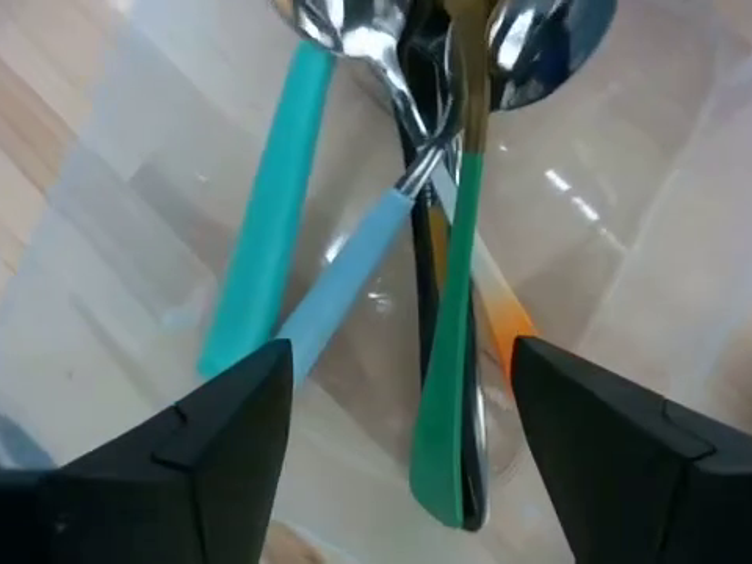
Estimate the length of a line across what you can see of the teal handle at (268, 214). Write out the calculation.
Physical span ≈ 1.5 cm
Edge pixels: (248, 208), (298, 223)
Span in pixels = √((298 - 248)² + (223 - 208)²) = 52 px
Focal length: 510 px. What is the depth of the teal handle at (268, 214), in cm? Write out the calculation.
Distance = focal length × physical span / span in pixels = 510 × 1.5 / 52 = 14.7 cm
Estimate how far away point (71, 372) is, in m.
0.189
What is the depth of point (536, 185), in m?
0.166
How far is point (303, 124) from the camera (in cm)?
14.1
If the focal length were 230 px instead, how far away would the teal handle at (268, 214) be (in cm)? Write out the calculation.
Distance = focal length × physical span / span in pixels = 230 × 1.5 / 52 = 6.6 cm
